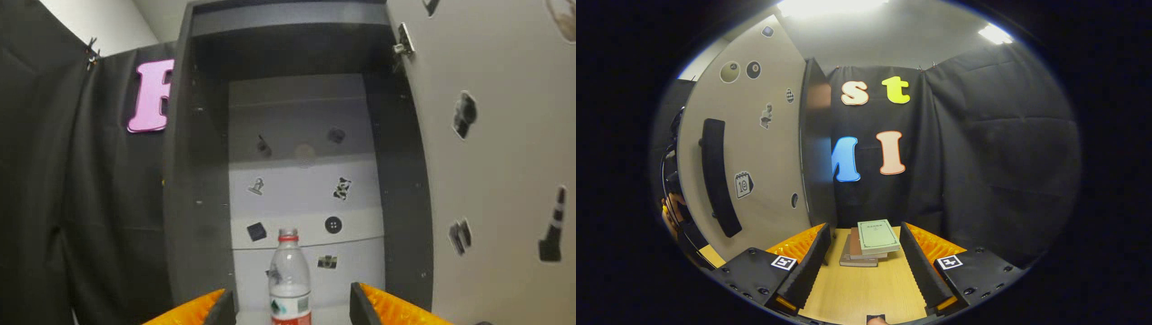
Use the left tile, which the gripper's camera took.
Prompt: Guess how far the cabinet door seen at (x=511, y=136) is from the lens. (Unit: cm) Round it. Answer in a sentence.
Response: The z-distance from the camera to the cabinet door seen at (x=511, y=136) is 20 cm.

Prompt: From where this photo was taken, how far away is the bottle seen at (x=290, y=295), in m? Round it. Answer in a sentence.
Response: The depth of the bottle seen at (x=290, y=295) is 0.35 m.

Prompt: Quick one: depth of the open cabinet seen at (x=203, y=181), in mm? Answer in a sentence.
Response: The distance between the lens and the open cabinet seen at (x=203, y=181) is 472 mm.

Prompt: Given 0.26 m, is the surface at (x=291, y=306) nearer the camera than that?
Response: no

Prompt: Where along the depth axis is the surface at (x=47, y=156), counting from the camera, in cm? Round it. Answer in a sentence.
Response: The distance from the camera to the surface at (x=47, y=156) is 85 cm.

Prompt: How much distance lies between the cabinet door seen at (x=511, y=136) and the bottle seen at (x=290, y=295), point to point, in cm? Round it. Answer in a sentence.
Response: From the cabinet door seen at (x=511, y=136) to the bottle seen at (x=290, y=295) it is 33 cm.

